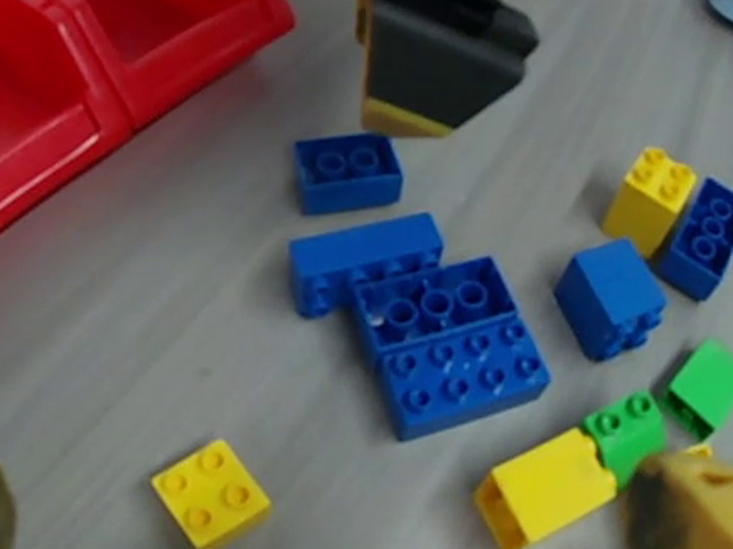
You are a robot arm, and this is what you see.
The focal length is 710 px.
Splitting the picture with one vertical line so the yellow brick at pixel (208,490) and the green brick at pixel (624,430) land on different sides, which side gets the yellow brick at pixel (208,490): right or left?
Left
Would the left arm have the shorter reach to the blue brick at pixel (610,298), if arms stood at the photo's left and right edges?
No
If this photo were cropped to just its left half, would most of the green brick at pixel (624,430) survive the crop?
No
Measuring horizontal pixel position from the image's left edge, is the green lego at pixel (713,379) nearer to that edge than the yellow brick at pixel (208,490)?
No
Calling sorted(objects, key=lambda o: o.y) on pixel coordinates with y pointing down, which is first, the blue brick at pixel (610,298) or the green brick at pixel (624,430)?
The blue brick
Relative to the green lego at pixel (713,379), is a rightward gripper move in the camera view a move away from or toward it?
Toward
